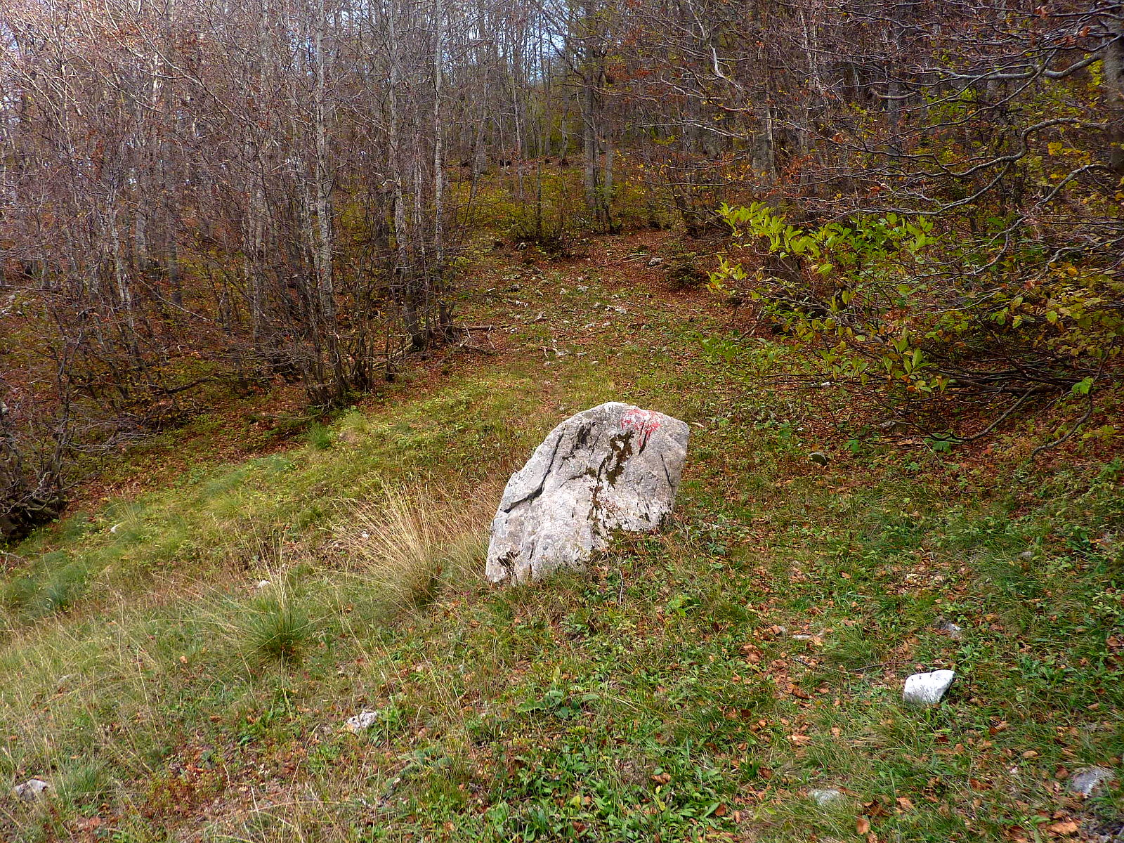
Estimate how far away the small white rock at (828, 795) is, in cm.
240.0
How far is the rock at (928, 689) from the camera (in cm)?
298.0
